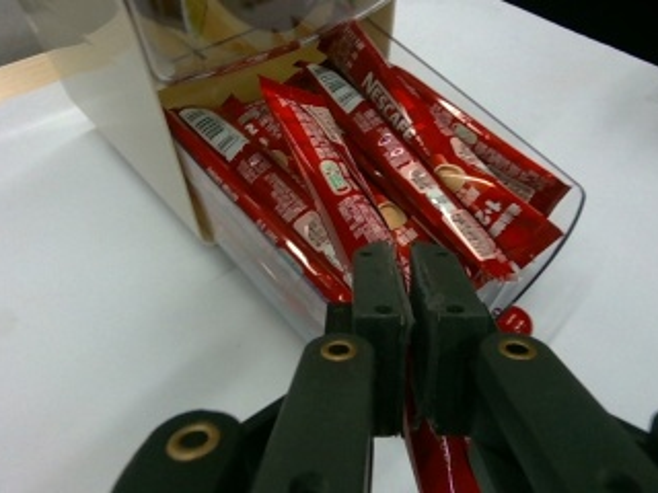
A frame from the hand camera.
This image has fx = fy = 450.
Between point column 5, row 165 and point column 105, row 432, which is at greater depth?

point column 5, row 165

What distance separates point column 488, row 185 from the camera (millimeters)?

185

Quick one: point column 383, row 286 nearer the lens than point column 5, row 148?

Yes.

From point column 60, row 364, how far is point column 513, row 229 (millimeters)?

207

Estimate how far from the lens point column 60, row 364 is. [millimeters]

206

depth of point column 513, row 229
[millimeters]

185

Point column 5, row 148 is how far from point column 383, row 286 (millimeters)?

307

